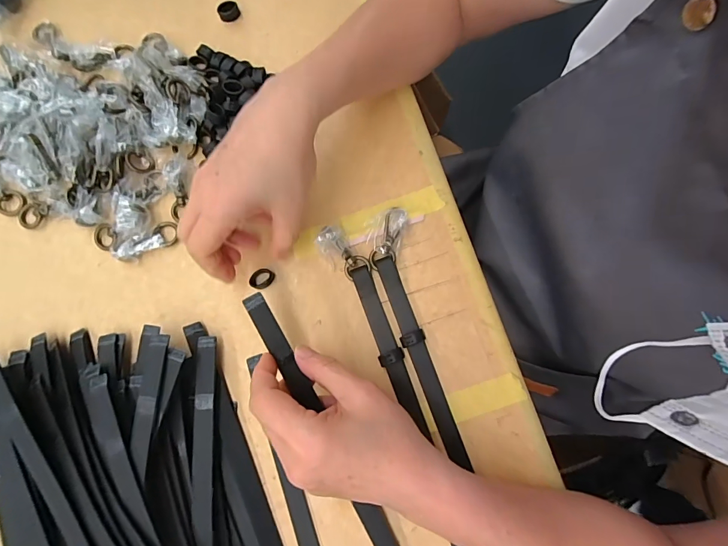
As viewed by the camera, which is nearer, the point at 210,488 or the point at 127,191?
the point at 210,488

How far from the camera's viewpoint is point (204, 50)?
14.47 inches

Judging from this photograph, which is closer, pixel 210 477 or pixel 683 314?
pixel 683 314

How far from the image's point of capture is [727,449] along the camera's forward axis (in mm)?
151

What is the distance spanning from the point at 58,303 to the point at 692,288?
0.471 metres

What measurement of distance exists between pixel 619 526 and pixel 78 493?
1.284 feet

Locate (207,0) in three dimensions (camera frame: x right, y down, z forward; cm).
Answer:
(-16.0, -27.8, 39.1)

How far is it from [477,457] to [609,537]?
0.095 m

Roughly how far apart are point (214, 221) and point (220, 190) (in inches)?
0.87

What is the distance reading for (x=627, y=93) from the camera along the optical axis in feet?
0.732

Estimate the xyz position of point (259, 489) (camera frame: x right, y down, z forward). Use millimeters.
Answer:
(-86, 178, 313)

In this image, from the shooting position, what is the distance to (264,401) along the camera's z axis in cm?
23.9

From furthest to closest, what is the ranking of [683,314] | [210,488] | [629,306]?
[210,488]
[629,306]
[683,314]

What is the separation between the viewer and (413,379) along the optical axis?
1.051ft

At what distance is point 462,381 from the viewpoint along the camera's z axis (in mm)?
322

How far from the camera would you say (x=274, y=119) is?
26.0cm

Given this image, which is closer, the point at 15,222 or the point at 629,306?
the point at 629,306

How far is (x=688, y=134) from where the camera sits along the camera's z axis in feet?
0.653

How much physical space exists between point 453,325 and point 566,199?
13.2 cm

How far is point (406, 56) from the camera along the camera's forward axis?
0.343 meters

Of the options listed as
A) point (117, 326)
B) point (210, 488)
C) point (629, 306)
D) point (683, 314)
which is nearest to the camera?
point (683, 314)

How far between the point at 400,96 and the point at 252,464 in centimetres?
35.3

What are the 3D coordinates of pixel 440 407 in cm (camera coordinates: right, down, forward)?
(6.3, 11.1, 31.7)
